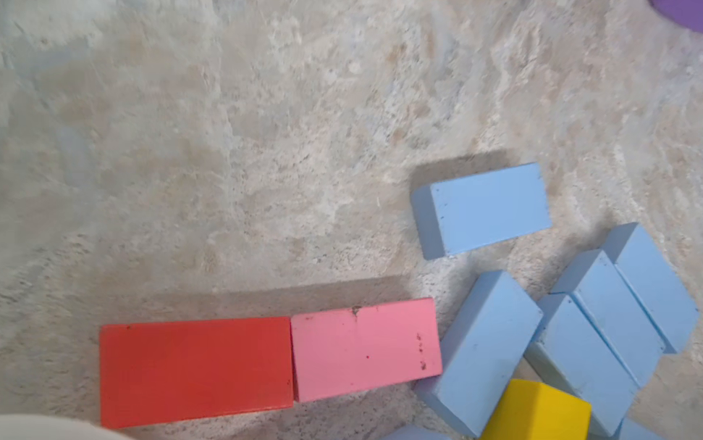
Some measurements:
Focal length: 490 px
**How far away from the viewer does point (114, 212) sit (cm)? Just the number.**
15.3

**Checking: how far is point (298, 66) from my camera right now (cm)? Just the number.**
19.1

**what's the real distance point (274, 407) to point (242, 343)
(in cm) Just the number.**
2.2

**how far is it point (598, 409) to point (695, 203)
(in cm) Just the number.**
14.1

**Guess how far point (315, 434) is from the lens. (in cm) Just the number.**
16.8

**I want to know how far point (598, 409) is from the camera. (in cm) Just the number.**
21.1

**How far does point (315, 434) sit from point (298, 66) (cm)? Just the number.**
12.9

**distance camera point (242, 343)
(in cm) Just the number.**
15.0

